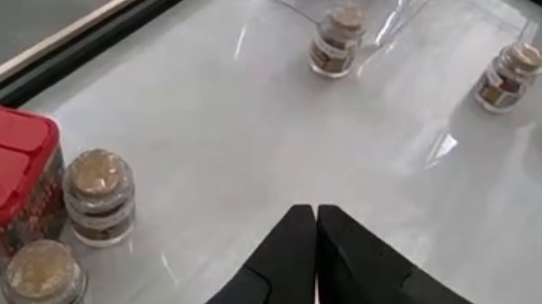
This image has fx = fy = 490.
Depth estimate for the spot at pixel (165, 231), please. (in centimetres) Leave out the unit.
33.2
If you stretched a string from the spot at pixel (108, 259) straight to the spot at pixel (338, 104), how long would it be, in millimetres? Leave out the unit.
229
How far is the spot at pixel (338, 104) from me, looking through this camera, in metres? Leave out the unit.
0.432
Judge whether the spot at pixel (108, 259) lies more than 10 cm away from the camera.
Yes
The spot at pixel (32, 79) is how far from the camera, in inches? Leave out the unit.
14.6
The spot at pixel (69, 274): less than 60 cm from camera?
Yes
